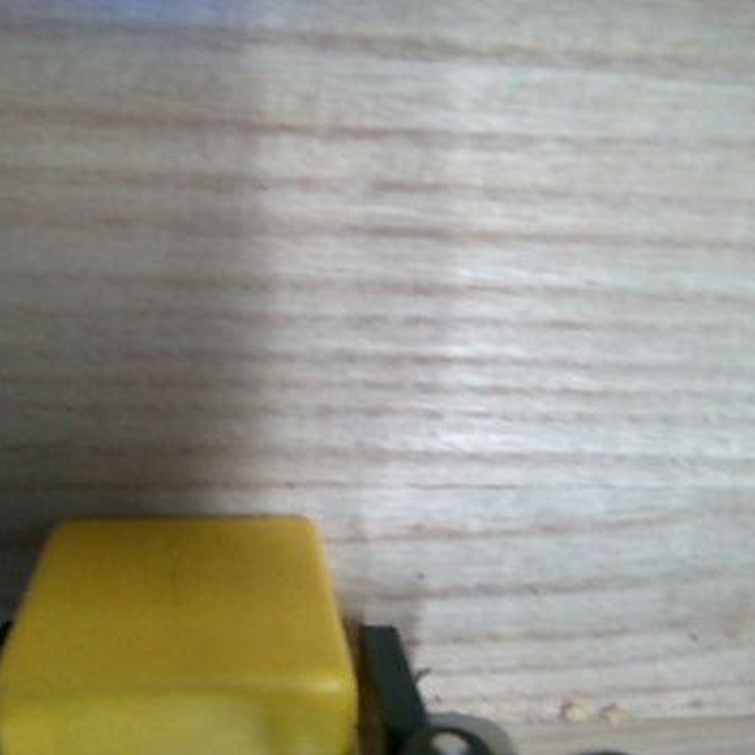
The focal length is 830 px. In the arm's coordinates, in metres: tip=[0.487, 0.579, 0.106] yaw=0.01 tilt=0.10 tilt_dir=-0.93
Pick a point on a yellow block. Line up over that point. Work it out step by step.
Yellow block: pixel (176, 696)
Where the gripper would land: (205, 667)
Error right in the picture ≈ -0.004 m
Error up in the picture ≈ 0.026 m (measured parallel to the ground, though from here the point appears below the landing spot)
Picture right, in the arm's axes = (cos(yaw), sin(yaw)) = (cos(0.01), sin(0.01)) = (1.000, 0.010)
Picture up, in the arm's axes = (-sin(yaw), cos(yaw)) = (-0.010, 1.000)
Move = error right × picture right + error up × picture up = -0.004 × (1.000, 0.010) + 0.026 × (-0.010, 1.000) = (-0.004, 0.026) m
Goal = tip + move = (0.487, 0.579) + (-0.004, 0.026) = (0.483, 0.605) m
Distance to move = √((-0.004)² + 0.026²) = 0.026 m
Lined up before moving (within 0.02 m)? 0.026 ≥ 0.02, so no
